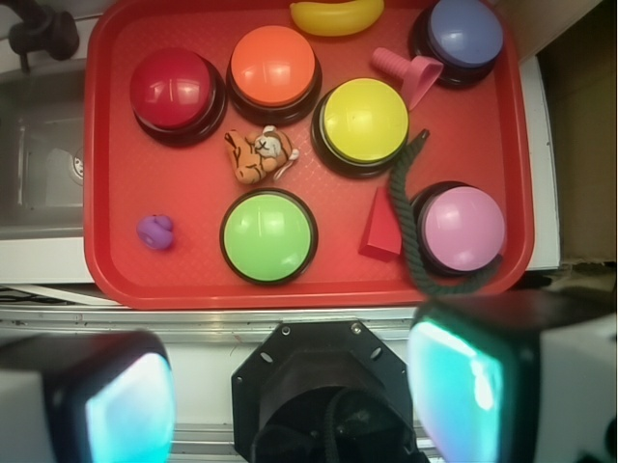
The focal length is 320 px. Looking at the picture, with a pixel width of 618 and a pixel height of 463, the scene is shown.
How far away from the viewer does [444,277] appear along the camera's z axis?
27.9 cm

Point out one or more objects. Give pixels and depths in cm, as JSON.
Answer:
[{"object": "orange button", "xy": [273, 65], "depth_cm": 25.6}, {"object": "small orange plush toy", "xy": [258, 154], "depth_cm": 26.4}, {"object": "red tray", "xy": [193, 281], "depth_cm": 28.7}]

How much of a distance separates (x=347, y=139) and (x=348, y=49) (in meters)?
0.105

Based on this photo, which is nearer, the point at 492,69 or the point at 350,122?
the point at 350,122

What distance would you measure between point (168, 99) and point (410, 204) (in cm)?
22.8

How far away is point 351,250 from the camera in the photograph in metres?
0.290

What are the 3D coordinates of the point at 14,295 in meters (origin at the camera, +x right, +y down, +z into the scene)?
(-0.273, 0.058, 0.288)

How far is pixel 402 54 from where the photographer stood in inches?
11.66

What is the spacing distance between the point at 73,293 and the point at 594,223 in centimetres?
49.6

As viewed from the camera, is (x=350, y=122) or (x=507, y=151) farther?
(x=507, y=151)

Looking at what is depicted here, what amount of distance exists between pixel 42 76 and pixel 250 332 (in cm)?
32.9

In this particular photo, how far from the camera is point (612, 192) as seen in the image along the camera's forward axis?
0.257 metres

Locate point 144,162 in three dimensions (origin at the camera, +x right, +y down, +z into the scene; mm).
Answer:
(-137, -68, 288)

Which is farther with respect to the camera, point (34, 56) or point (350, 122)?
point (34, 56)

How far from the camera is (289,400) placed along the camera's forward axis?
19.4 cm

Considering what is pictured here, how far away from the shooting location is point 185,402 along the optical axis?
28.3cm

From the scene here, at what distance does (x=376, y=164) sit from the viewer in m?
0.265

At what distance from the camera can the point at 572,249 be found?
11.66 inches
